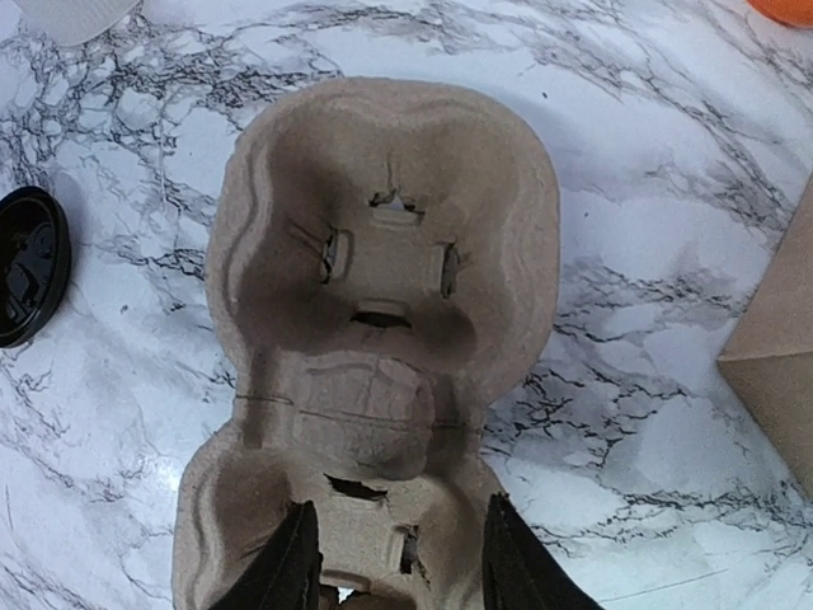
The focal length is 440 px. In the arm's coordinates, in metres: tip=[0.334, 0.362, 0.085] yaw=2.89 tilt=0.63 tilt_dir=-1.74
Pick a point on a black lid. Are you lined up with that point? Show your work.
Black lid: pixel (34, 242)
Going straight down, the gripper lands at: (408, 475)
Offset right in the picture ≈ -0.209 m
Offset up in the picture ≈ 0.103 m
Picture right, in the arm's axes = (cos(yaw), sin(yaw)) = (cos(2.89), sin(2.89)) = (-0.969, 0.249)
Picture up, in the arm's axes = (-sin(yaw), cos(yaw)) = (-0.249, -0.969)
Move = offset right × picture right + offset up × picture up = -0.209 × (-0.969, 0.249) + 0.103 × (-0.249, -0.969) = (0.177, -0.152) m
Goal = tip + move = (0.334, 0.362) + (0.177, -0.152) = (0.511, 0.210) m
Distance to move = √(0.177² + (-0.152)²) = 0.233 m
Lined up (within 0.02 m)? 0.233 ≥ 0.02, so no
